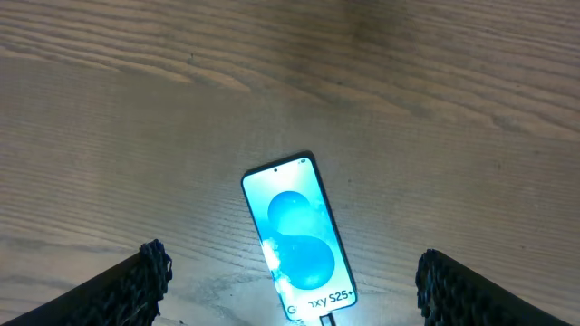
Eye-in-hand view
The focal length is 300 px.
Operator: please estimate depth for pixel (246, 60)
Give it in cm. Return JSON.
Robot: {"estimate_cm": 29.5}
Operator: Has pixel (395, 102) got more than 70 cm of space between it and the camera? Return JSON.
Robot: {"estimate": false}
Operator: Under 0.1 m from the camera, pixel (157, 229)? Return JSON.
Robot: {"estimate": false}
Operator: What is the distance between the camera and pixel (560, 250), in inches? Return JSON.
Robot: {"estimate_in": 11.4}
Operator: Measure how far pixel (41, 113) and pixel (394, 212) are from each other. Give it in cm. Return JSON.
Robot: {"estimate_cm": 37.9}
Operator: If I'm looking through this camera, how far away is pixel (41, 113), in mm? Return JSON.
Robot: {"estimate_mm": 305}
